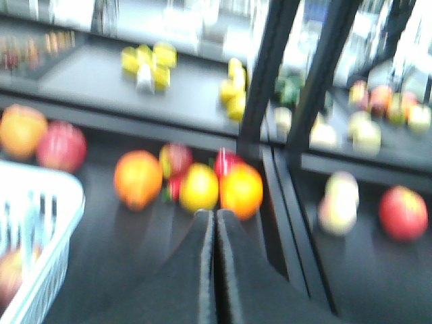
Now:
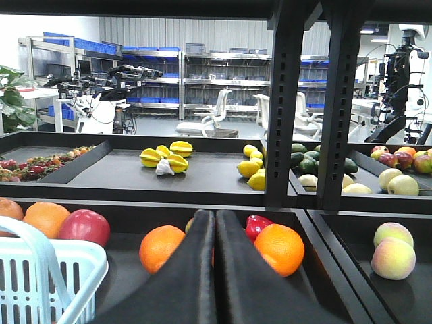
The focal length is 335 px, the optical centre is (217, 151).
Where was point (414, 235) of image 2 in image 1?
[360, 189]
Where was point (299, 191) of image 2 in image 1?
[271, 129]
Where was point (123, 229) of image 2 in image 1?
[100, 146]
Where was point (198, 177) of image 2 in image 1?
[178, 95]
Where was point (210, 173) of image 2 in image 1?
[190, 91]
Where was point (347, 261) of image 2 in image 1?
[296, 210]
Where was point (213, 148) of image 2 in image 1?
[198, 61]
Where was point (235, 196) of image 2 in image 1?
[211, 127]
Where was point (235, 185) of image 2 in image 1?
[213, 110]
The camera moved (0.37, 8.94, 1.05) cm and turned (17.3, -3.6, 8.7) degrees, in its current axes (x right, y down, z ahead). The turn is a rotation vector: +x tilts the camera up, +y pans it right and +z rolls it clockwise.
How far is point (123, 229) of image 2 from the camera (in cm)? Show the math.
In image 1: (100, 146)
Lens distortion: small
Without the rotation = (100, 146) rotated by (-17.3, 3.6, -8.7) degrees = (126, 266)
Disparity in y = 266 - 229 = 37 px
Pixels from centre = 266 - 151 = 115 px
Depth = (focal length * move down - pixels from centre * move ahead) / disparity = (335 * 8.94 - 115 * 1.05) / 37 = (2994.9 - 120.75) / 37 = 2874.15 / 37 = 77.7 cm
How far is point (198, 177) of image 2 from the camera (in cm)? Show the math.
In image 1: (178, 95)
Lens distortion: small
Without the rotation = (178, 95) rotated by (-17.3, 3.6, -8.7) degrees = (199, 202)
Disparity in y = 202 - 177 = 25 px
Pixels from centre = 202 - 151 = 51 px
Depth = (focal length * move down - pixels from centre * move ahead) / disparity = (335 * 8.94 - 51 * 1.05) / 25 = (2994.9 - 53.55) / 25 = 2941.35 / 25 = 117.7 cm
